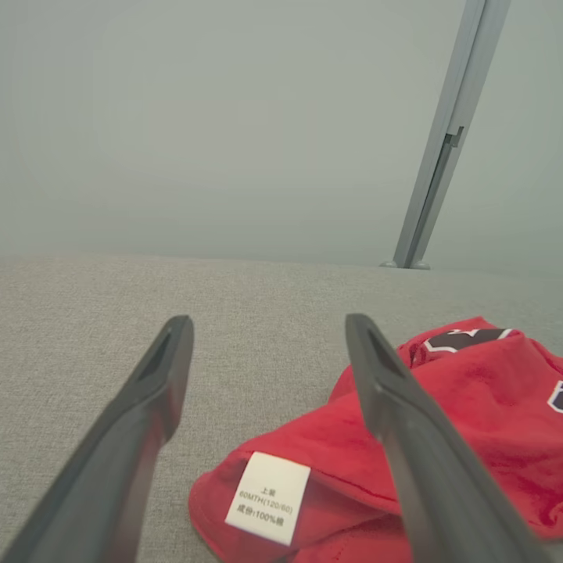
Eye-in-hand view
Does the dangling white care label fit in 50 millimeters of space side to side?
[A] No
[B] Yes
[B]
